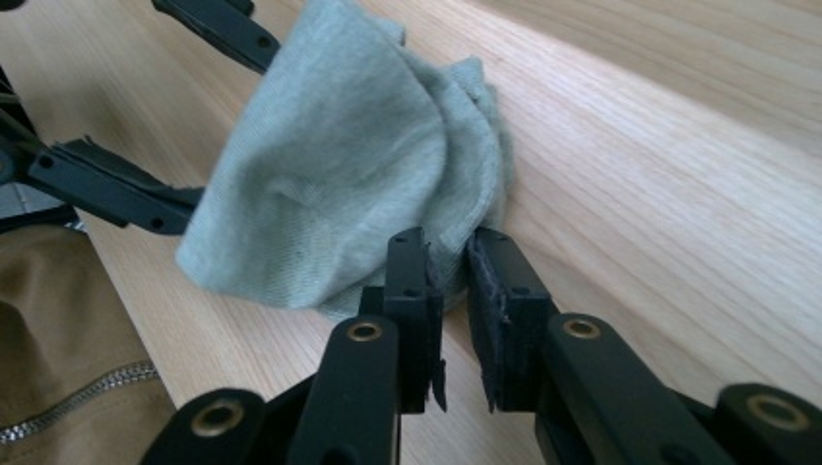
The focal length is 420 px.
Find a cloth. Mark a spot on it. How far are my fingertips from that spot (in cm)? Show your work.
Where the fingertips would meet: pixel (443, 256), depth ≈ 11.2 cm
Cloth: pixel (351, 163), depth ≈ 9.4 cm
Ahead = object depth - fingertip depth = 9.4 - 11.2 = -1.8 cm
Right of the fingertips ≈ -2.2 cm
Down from the fingertips ≈ -2.2 cm
Distance = sqrt(ahead^2 + right^2 + down^2) = sqrt((-1.8)^2 + (-2.2)^2 + (-2.2)^2) = 3.6 cm
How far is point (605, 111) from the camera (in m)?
0.122
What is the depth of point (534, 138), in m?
0.127
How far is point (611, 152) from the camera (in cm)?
11.8
